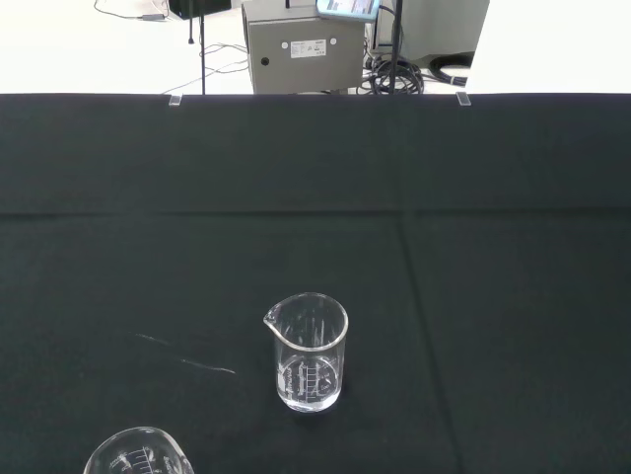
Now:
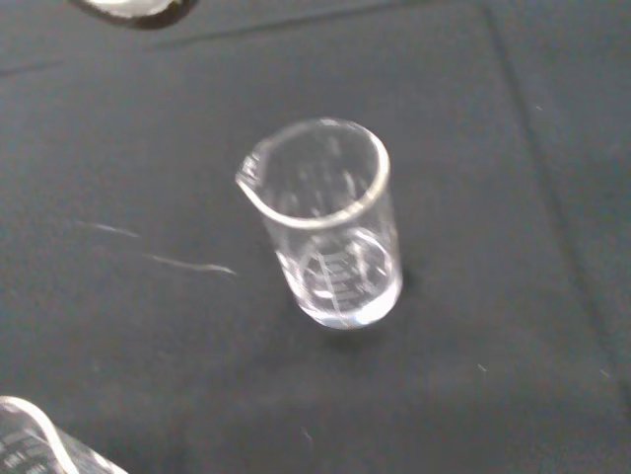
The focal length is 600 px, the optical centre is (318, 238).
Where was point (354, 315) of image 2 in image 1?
[313, 405]
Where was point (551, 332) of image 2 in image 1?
[423, 425]
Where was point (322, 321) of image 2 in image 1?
[293, 407]
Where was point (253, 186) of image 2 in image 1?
[272, 322]
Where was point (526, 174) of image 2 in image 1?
[416, 332]
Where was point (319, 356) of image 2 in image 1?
[292, 428]
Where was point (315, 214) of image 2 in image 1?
[300, 341]
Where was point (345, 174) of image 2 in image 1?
[322, 321]
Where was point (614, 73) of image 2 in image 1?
[469, 278]
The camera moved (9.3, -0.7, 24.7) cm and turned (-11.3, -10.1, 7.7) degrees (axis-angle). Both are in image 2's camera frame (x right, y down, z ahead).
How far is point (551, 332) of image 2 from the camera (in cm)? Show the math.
In image 1: (423, 425)
Lens distortion: small
Without the rotation = (423, 425) rotated by (11.3, 10.1, -7.7) degrees = (547, 284)
Shift in y = 284 − 332 = -48 px
Pixels from centre = 284 − 238 = 46 px
Depth = (focal length × move down − pixels from centre × move ahead) ÷ shift = (600 × (-0.7) − 46 × 24.7) ÷ (-48) = (-420 − 1136.2) ÷ (-48) = -1556.2 ÷ (-48) = 32.4 cm
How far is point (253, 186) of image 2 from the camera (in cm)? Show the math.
In image 1: (272, 322)
Lens distortion: small
Without the rotation = (272, 322) rotated by (11.3, 10.1, -7.7) degrees = (382, 201)
Shift in x = 382 − 253 = 129 px
Pixels from centre = 382 − 318 = 64 px
Depth = (focal length × move right − pixels from centre × move ahead) ÷ shift = (600 × 9.3 − 64 × 24.7) ÷ 129 = (5580 − 1580.8) ÷ 129 = 3999.2 ÷ 129 = 31.0 cm
